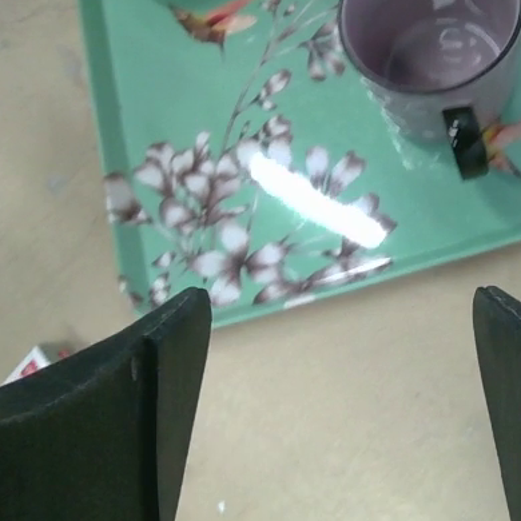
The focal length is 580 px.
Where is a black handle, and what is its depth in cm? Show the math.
Pixel: (464, 131)
Opposite edges: (458, 108), (475, 176)
Size in the image = sqrt((475 - 458)^2 + (176 - 108)^2) = 70 px
Actual size ≈ 3.4 cm
Depth = focal length * actual size / size in the image = 580 * 3.4 / 70 = 28.2 cm
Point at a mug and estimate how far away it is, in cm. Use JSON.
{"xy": [433, 0], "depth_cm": 33.2}
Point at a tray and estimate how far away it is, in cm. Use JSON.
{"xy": [354, 211], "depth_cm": 35.6}
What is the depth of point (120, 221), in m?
0.386
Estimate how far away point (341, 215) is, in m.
0.358
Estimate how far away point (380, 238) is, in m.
0.349
